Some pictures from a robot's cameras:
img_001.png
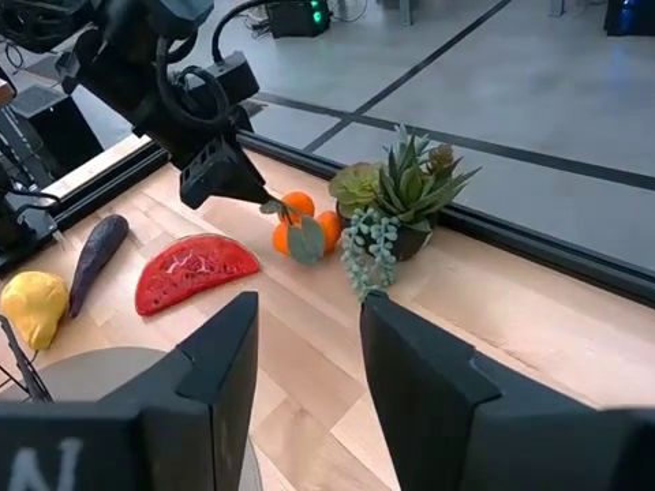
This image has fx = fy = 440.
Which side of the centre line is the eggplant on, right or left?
left
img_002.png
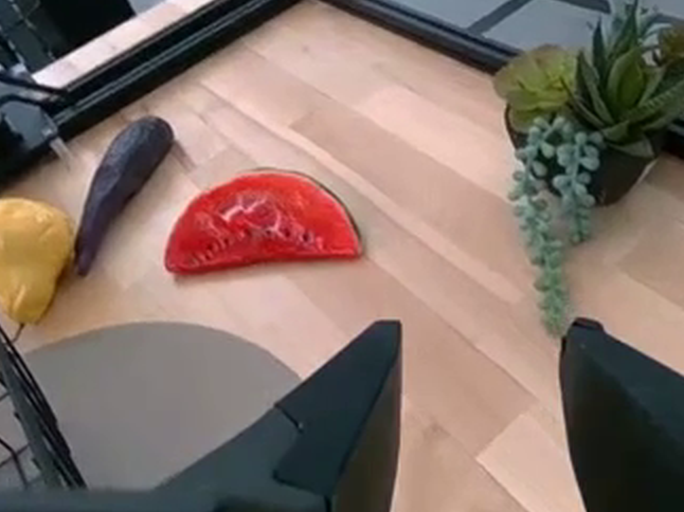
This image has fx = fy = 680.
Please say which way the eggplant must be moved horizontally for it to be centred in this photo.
right
